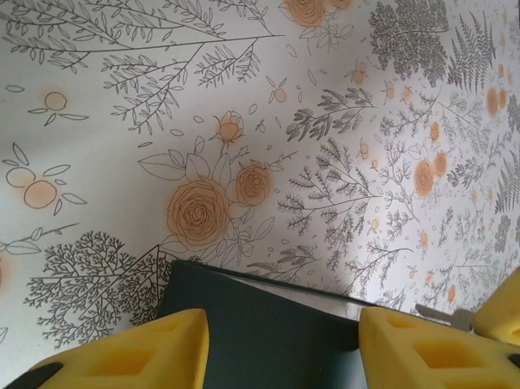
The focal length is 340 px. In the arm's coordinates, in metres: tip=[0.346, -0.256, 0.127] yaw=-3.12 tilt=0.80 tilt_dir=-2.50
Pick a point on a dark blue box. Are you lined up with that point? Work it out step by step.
Dark blue box: at (257, 319)
Spot straight below the gripper: (151, 262)
Error right in the image ≈ 0.010 m
Error up in the image ≈ -0.009 m
Image right, in the arm's axes = (cos(yaw), sin(yaw)) = (cos(-3.12), sin(-3.12)) = (-1.000, -0.022)
Image up, in the arm's axes = (-sin(yaw), cos(yaw)) = (0.022, -1.000)
Move = error right · image right + error up · image up = 0.010 · (-1.000, -0.022) + (-0.009) · (0.022, -1.000) = (-0.010, 0.009) m
Goal = tip + move = (0.346, -0.256) + (-0.010, 0.009) = (0.336, -0.247) m
Distance to move = √((-0.010)² + 0.009²) = 0.013 m
Lined up (within 0.02 m)? 0.013 < 0.02, so yes
